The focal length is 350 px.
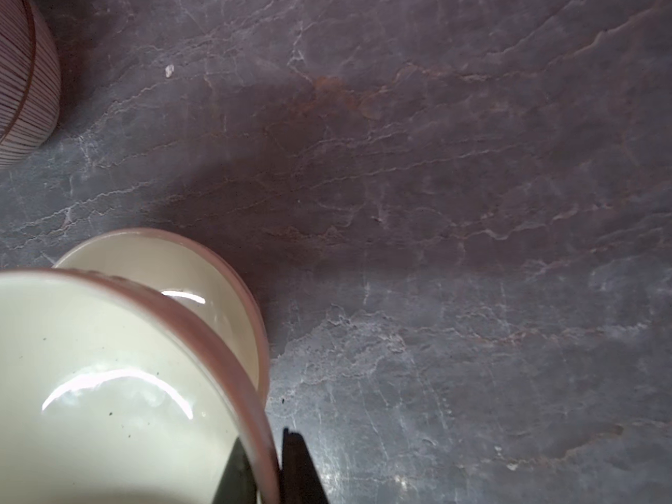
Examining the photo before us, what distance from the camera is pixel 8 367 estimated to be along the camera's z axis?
0.300ft

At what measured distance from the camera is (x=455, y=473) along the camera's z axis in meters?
0.21

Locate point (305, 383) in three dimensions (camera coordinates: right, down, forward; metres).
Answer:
(-0.019, 0.071, 0.202)

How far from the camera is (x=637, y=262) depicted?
219 millimetres

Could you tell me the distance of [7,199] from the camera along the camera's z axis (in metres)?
0.19

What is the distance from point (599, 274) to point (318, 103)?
0.570ft

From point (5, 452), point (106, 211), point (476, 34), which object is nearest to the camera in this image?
point (5, 452)

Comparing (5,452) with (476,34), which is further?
(476,34)

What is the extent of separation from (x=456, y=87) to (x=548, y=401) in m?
0.17

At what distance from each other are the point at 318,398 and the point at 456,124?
0.540ft

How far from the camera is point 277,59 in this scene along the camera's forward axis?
20.8 cm

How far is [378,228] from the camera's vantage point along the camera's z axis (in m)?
0.21

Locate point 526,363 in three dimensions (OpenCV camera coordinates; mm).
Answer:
(99, 56, 213)

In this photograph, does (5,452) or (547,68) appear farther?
(547,68)

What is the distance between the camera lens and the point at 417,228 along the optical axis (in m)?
0.21

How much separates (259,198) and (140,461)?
0.14 metres

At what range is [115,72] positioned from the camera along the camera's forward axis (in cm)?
19.9

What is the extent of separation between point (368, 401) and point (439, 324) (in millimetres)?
57

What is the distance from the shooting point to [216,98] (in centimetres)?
20.4

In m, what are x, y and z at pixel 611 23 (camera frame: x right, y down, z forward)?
(0.143, -0.114, 0.223)

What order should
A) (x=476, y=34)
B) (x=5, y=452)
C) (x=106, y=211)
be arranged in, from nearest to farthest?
1. (x=5, y=452)
2. (x=106, y=211)
3. (x=476, y=34)

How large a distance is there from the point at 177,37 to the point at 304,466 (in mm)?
230

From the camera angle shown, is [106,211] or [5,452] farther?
[106,211]
